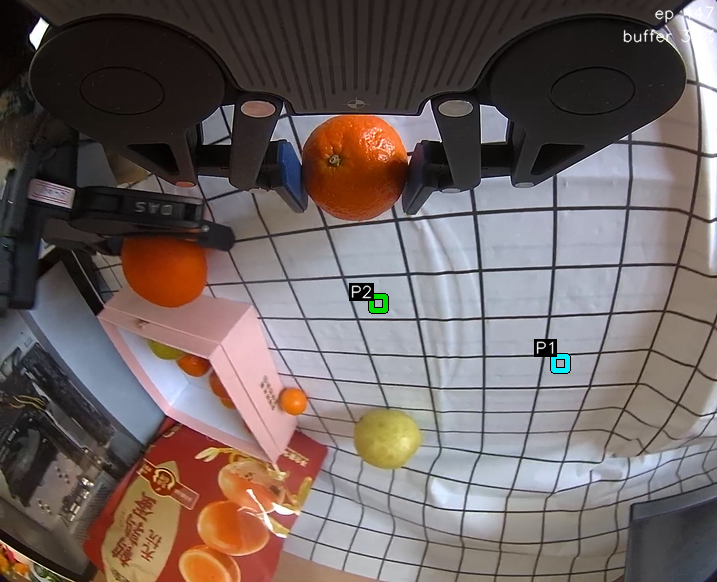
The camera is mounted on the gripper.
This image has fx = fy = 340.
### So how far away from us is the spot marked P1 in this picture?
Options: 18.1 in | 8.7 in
8.7 in

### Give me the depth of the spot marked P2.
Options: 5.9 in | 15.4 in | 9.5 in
9.5 in

